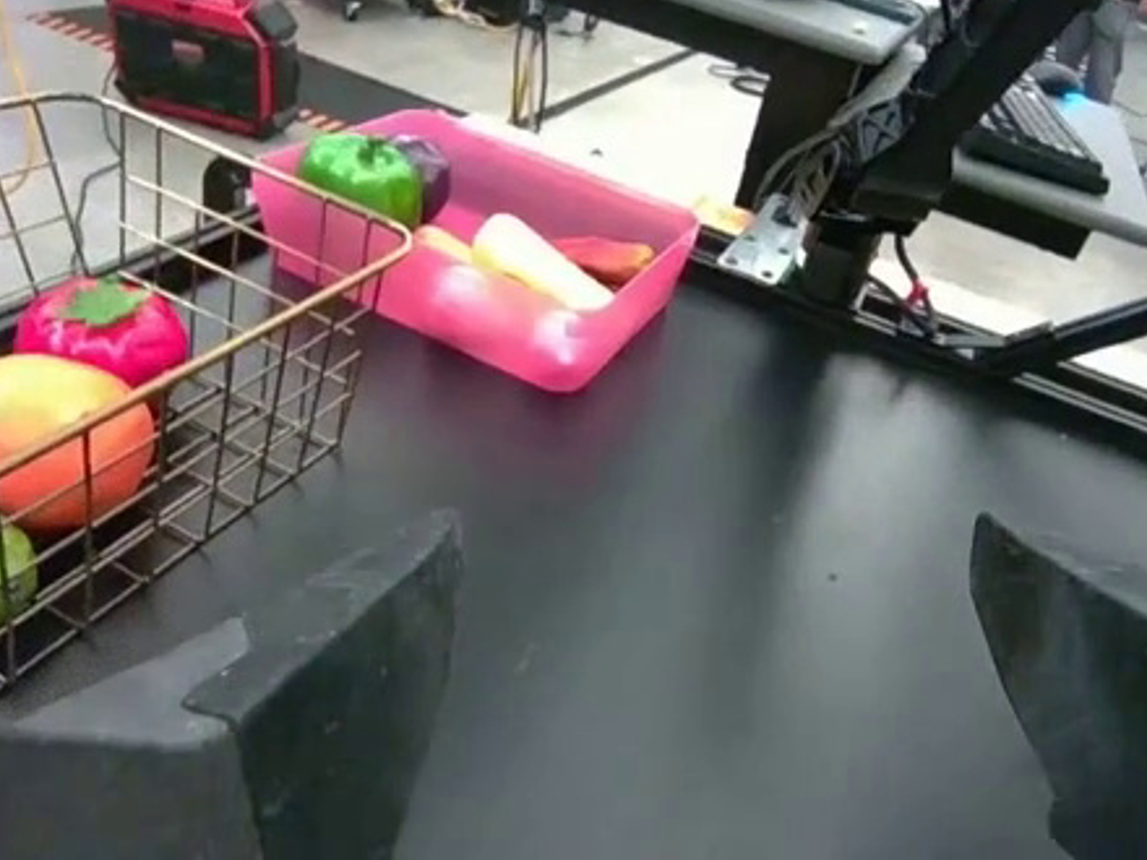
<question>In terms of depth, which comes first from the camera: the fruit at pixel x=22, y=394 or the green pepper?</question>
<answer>fruit</answer>
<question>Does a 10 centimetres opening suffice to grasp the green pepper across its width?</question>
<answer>yes</answer>
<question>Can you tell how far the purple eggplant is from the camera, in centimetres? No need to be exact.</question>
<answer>61</answer>
